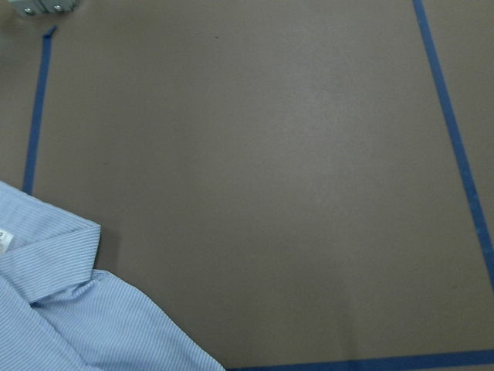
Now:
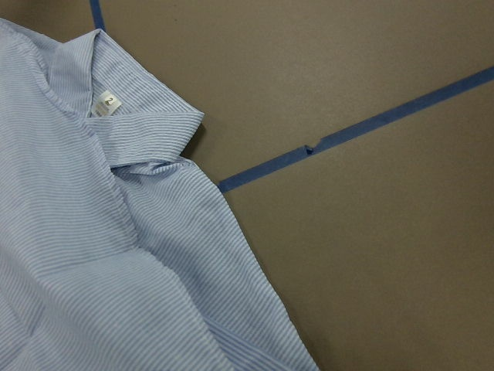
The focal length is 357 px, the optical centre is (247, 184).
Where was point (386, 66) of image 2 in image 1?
[262, 317]
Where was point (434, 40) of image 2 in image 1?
[315, 307]
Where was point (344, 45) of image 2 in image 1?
[238, 274]
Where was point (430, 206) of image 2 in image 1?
out of view
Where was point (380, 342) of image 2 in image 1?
out of view
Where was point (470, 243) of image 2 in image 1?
out of view
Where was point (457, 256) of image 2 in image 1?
out of view
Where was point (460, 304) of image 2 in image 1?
out of view
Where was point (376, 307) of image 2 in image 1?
out of view
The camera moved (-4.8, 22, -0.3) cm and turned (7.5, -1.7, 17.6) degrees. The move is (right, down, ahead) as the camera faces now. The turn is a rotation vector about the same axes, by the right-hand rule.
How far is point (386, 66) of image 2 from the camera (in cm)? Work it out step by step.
Match in image 1: (262, 317)
Lens distortion: small
Without the rotation = (262, 317) rotated by (-7.5, 1.7, -17.6) degrees = (323, 360)
Parallax in y = 360 - 66 = 294 px
Pixels from centre = 360 - 184 = 176 px
Depth = (focal length · move down - pixels from centre · move ahead) / parallax = (357 · 22 - 176 · (-0.3)) / 294 = (7854 - (-52.8)) / 294 = 7906.8 / 294 = 26.9 cm
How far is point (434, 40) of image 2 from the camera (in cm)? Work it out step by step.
Match in image 1: (315, 307)
Lens distortion: small
Without the rotation = (315, 307) rotated by (-7.5, 1.7, -17.6) degrees = (373, 332)
Parallax in y = 332 - 40 = 292 px
Pixels from centre = 332 - 184 = 148 px
Depth = (focal length · move down - pixels from centre · move ahead) / parallax = (357 · 22 - 148 · (-0.3)) / 292 = (7854 - (-44.4)) / 292 = 7898.4 / 292 = 27.0 cm
